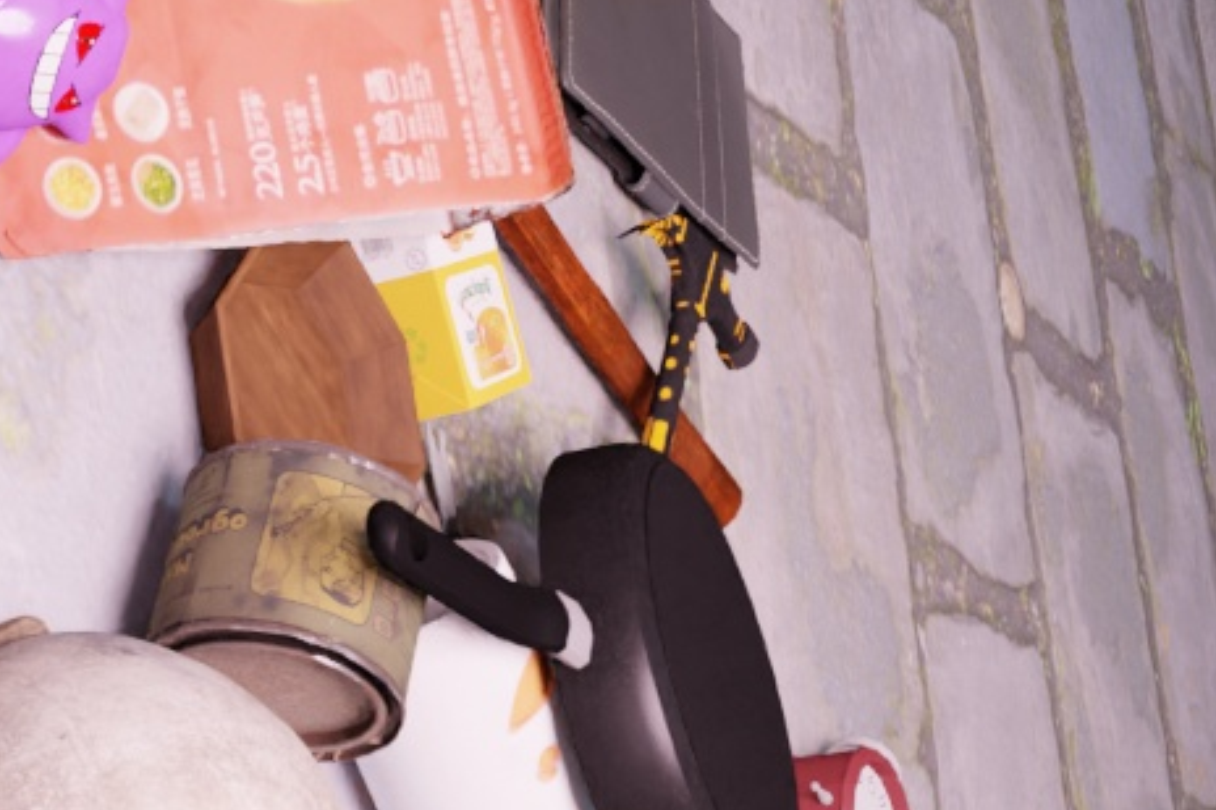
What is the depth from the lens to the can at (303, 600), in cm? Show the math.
Edge pixels: (317, 443), (317, 758)
Actual span across the line of sight: about 10.5 cm
Span in the image = 758 - 443 = 315 px
Focal length: about 2400 px
Depth = focal length * actual span / span in the image = 2400 * 10.5 / 315 = 80.0 cm
